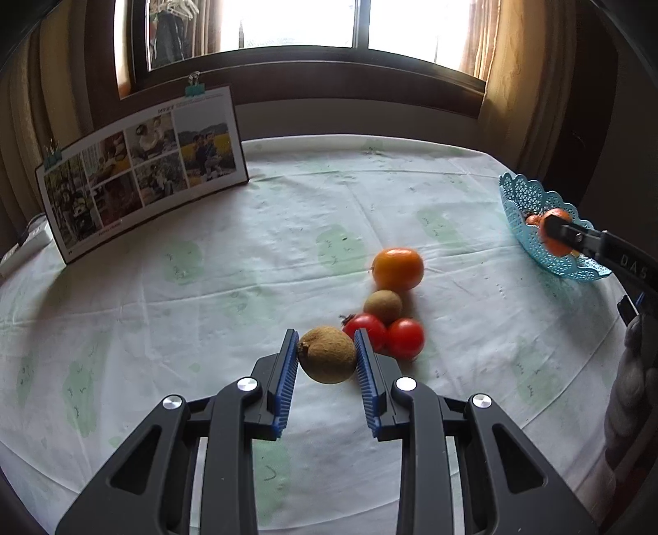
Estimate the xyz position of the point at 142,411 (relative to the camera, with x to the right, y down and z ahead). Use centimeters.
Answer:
(-12.3, 9.2, 11.4)

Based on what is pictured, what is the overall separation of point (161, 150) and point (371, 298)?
285mm

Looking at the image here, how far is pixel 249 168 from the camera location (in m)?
0.334

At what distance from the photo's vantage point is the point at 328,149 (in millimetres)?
380

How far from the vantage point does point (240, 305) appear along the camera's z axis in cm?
18.1

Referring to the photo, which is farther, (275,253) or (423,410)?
(275,253)

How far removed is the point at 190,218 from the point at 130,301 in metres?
0.120

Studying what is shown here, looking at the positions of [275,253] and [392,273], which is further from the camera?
[275,253]

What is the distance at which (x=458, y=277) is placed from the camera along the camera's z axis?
0.211m

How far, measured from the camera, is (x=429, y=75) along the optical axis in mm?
568

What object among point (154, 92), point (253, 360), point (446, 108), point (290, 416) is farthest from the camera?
point (446, 108)

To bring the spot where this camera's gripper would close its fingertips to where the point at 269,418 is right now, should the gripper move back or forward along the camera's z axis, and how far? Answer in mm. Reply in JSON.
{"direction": "back", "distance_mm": 65}

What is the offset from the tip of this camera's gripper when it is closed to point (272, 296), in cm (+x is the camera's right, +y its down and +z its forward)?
(-4.2, -1.7, 5.8)

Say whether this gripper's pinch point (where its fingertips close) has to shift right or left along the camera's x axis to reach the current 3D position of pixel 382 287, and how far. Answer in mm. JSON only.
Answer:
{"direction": "right", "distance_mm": 42}

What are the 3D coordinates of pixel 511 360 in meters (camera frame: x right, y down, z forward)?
(0.144, 0.069, 0.152)

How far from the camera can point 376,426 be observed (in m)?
0.064

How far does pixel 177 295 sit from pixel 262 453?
5.49 inches

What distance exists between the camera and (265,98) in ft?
1.755

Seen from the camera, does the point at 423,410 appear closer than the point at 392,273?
Yes

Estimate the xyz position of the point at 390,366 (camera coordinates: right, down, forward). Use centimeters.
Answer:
(2.4, 3.6, 9.0)

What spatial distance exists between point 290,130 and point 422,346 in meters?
0.654

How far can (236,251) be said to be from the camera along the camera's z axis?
0.220 m

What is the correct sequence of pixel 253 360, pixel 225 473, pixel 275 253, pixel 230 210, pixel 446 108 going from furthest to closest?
pixel 446 108, pixel 230 210, pixel 275 253, pixel 253 360, pixel 225 473

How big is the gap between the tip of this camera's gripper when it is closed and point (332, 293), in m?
0.065

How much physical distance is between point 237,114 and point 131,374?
25.48 inches

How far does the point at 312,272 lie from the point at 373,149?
0.976 ft

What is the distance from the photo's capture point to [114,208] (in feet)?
0.714
